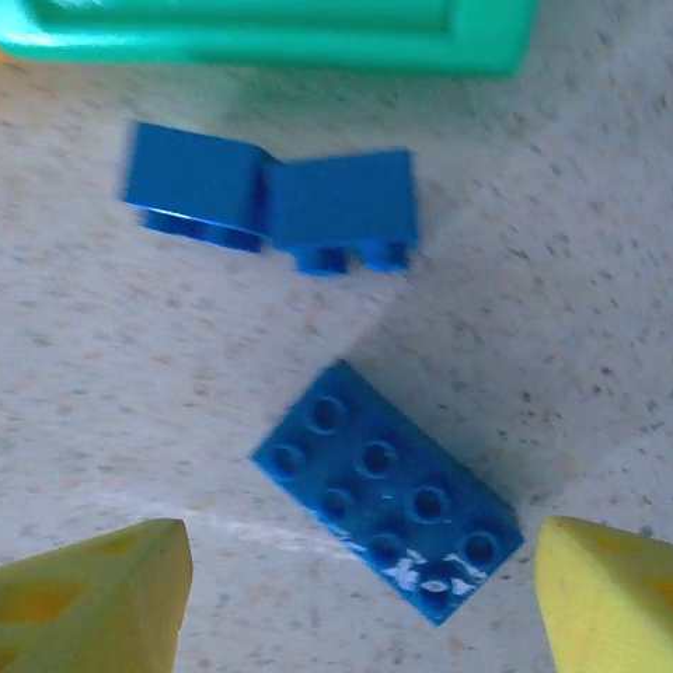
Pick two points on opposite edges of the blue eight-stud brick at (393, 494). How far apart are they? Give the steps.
Actual size ≈ 6.3 cm
Opposite edges: (293, 405), (487, 578)
Size in pixels = √((487 - 293)² + (578 - 405)²) = 260 px
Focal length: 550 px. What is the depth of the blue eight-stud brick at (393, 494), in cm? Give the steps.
Depth = focal length · actual size / size in pixels = 550 · 6.3 / 260 = 13.3 cm
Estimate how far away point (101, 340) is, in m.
0.164
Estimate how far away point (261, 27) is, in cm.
11.2
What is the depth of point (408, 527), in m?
0.134
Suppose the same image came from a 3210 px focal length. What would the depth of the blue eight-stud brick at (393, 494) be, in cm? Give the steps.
Depth = focal length · actual size / size in pixels = 3210 · 6.3 / 260 = 77.8 cm
